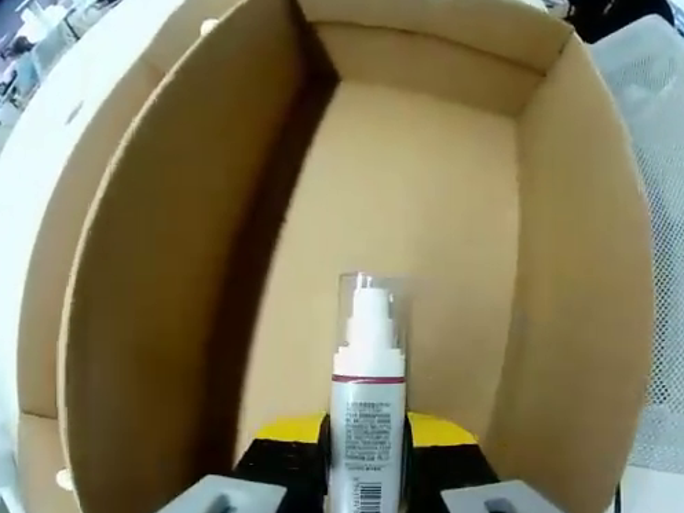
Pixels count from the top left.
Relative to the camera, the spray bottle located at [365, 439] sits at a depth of 3.4 inches.
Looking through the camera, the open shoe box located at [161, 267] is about 3.4 inches away.
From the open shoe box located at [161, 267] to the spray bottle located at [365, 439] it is 3.6 inches.
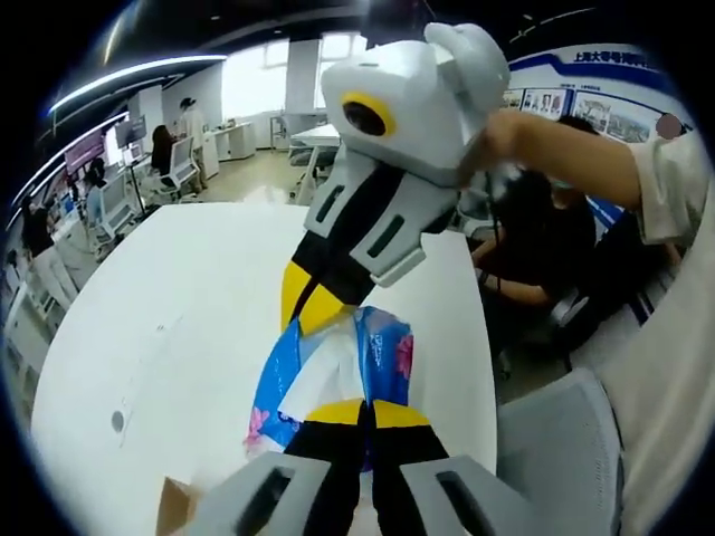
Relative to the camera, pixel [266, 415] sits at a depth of 4.1 inches.
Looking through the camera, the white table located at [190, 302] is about 14.5 inches away.
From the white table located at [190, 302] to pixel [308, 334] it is 15.5 inches.
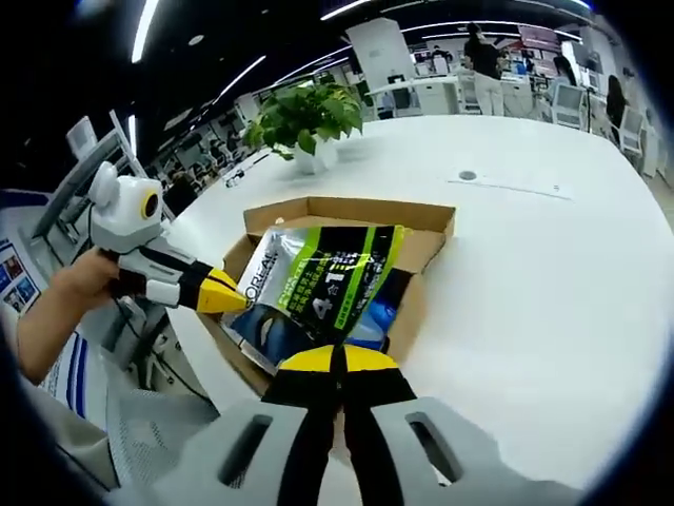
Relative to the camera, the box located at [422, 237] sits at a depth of 11.1 inches.
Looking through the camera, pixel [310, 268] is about 6.7 inches away.
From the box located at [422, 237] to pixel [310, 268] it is 6.9 inches.
